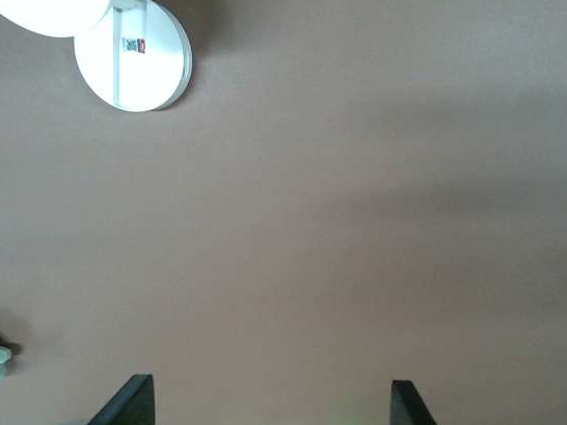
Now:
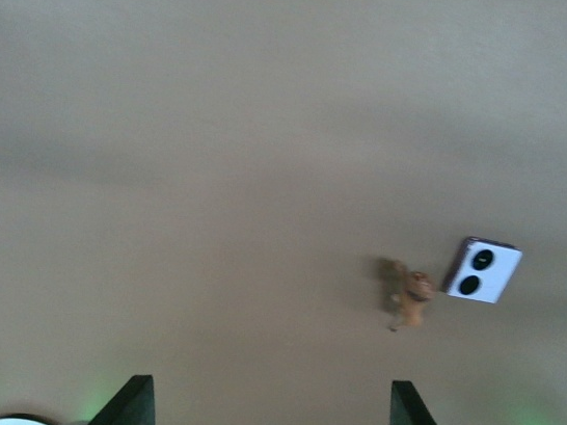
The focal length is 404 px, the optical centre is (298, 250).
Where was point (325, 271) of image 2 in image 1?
[557, 267]
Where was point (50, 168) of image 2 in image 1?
[315, 232]
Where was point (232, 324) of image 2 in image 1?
[473, 335]
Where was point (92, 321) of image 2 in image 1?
[351, 356]
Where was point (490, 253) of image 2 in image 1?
out of view
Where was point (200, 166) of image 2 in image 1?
[437, 200]
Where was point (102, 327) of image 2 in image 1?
[359, 360]
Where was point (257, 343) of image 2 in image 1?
[498, 349]
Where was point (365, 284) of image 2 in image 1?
out of view
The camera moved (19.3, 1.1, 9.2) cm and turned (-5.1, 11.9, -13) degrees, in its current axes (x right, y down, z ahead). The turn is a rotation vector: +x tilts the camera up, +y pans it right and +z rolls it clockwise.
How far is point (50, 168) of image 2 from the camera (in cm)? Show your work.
In image 1: (315, 232)
Lens distortion: small
Corrected for the turn = (315, 232) rotated by (5.1, -11.9, 13) degrees = (239, 190)
Disparity in x = 239 − 50 = 189 px
Pixels from centre = 239 − 298 = -59 px
Depth = (focal length × move right − pixels from centre × move ahead) ÷ disparity = (404 × 19.3 − (-59) × 9.2) ÷ 189 = (7797.2 − (-542.8)) ÷ 189 = 8340 ÷ 189 = 44.1 cm
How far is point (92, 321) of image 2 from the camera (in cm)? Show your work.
In image 1: (351, 356)
Lens distortion: small
Corrected for the turn = (351, 356) rotated by (5.1, -11.9, 13) degrees = (246, 318)
Disparity in x = 246 − 92 = 154 px
Pixels from centre = 246 − 298 = -52 px
Depth = (focal length × move right − pixels from centre × move ahead) ÷ disparity = (404 × 19.3 − (-52) × 9.2) ÷ 154 = (7797.2 − (-478.4)) ÷ 154 = 8275.6 ÷ 154 = 53.7 cm
